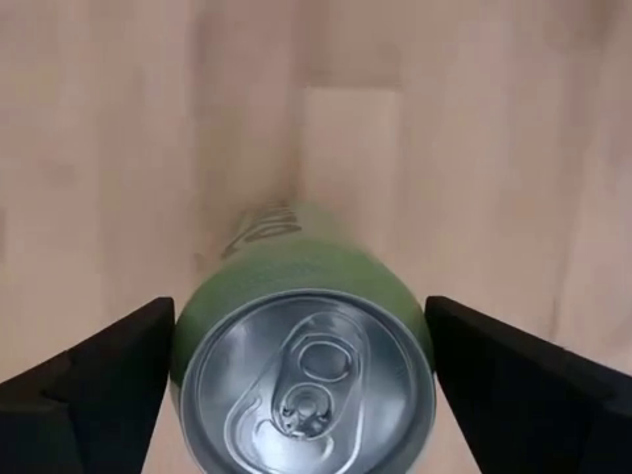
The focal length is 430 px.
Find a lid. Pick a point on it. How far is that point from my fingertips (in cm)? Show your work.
Where the fingertips would meet: pixel (309, 312), depth ≈ 10.9 cm
Lid: pixel (308, 396), depth ≈ 8.6 cm
Forward = object depth − fingertip depth = 8.6 − 10.9 = -2.3 cm
Right of the fingertips ≈ -0.2 cm
Down from the fingertips ≈ 1.3 cm
Total distance = √(forward² + right² + down²) = √((-2.3)² + (-0.2)² + 1.3²) = 2.6 cm
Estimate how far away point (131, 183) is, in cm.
19.3
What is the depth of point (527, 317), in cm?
21.2
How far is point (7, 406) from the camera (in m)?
0.055
